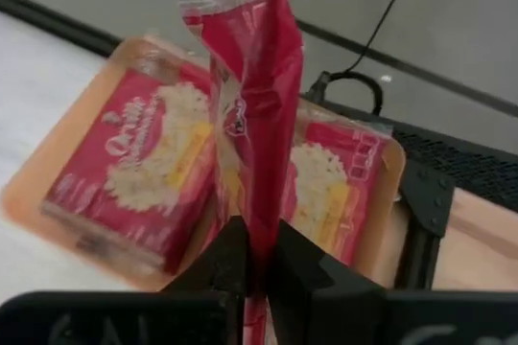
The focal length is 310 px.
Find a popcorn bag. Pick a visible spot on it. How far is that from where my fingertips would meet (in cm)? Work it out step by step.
Where the fingertips would meet: at (249, 226), depth ≈ 10.9 cm
Popcorn bag: at (129, 192), depth ≈ 21.8 cm
Forward = object depth − fingertip depth = 21.8 − 10.9 = 10.9 cm
Right of the fingertips ≈ -7.4 cm
Down from the fingertips ≈ -0.6 cm
Distance = √(forward² + right² + down²) = √(10.9² + (-7.4)² + (-0.6)²) = 13.2 cm
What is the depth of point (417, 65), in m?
1.491
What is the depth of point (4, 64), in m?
0.327
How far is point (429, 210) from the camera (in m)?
0.273
